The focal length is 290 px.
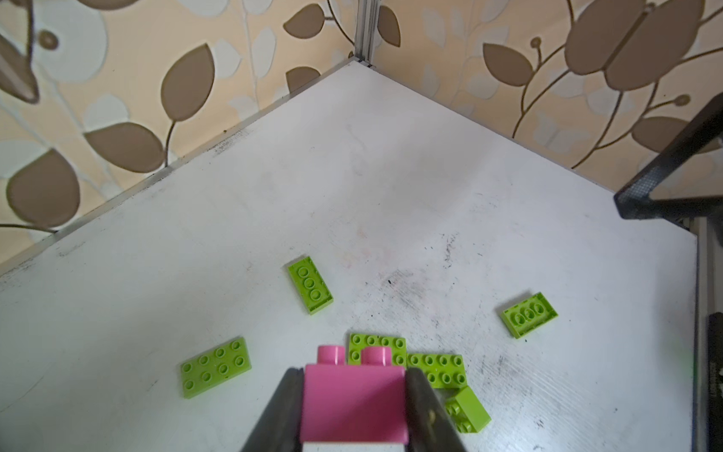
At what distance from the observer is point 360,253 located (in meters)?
0.387

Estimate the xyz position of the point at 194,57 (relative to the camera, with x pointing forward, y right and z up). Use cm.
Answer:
(40.9, -24.6, 23.3)

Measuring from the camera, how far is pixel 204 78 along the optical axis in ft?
1.434

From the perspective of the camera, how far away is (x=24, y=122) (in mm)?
303

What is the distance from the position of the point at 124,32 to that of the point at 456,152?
1.645 feet

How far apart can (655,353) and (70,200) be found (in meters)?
0.766

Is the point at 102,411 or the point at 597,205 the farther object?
the point at 597,205

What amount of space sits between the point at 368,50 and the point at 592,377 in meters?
0.715

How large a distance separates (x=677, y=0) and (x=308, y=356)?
65.0 centimetres

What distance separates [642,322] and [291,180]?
0.506m

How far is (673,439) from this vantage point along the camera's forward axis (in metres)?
0.307

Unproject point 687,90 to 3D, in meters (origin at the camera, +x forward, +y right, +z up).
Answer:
(0.439, 0.490, 0.191)

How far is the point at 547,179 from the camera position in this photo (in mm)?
500

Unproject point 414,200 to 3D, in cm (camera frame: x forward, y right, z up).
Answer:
(44.7, 8.2, 3.7)

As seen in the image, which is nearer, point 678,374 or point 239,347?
point 239,347

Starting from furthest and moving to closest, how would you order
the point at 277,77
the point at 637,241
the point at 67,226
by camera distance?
1. the point at 277,77
2. the point at 637,241
3. the point at 67,226

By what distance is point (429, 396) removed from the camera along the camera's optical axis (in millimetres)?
80

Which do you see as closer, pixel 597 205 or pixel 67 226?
pixel 67 226

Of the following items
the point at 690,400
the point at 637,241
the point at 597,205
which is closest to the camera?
the point at 690,400

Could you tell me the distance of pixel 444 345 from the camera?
33.3 centimetres

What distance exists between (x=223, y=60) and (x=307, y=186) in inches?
9.32

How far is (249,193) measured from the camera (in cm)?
42.2

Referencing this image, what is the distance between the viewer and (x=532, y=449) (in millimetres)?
289
